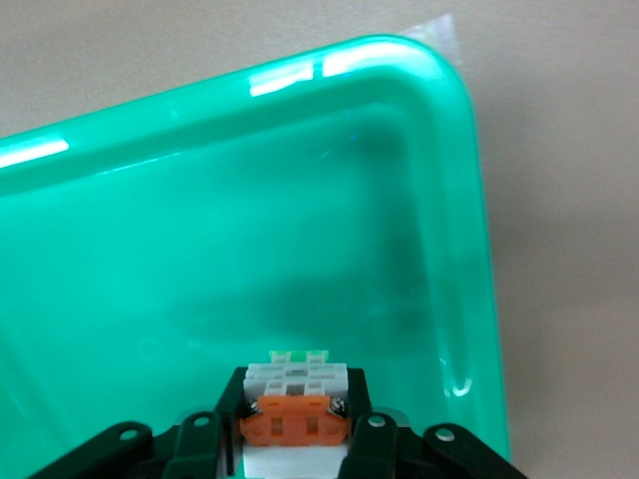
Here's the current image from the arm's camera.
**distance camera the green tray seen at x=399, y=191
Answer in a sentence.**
The camera is 18.4 cm from the green tray seen at x=399, y=191.

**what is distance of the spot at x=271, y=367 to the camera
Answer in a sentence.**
The camera is 14.2 cm from the spot at x=271, y=367.

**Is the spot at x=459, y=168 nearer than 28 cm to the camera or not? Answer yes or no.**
Yes.

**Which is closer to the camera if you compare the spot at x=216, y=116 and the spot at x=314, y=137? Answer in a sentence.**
The spot at x=216, y=116 is the nearer one.

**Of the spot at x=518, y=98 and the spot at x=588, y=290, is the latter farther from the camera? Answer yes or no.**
Yes.

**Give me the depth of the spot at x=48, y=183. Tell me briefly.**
19.8 cm from the camera.

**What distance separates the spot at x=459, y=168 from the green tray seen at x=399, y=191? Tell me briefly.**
About 3.7 cm, straight-line.

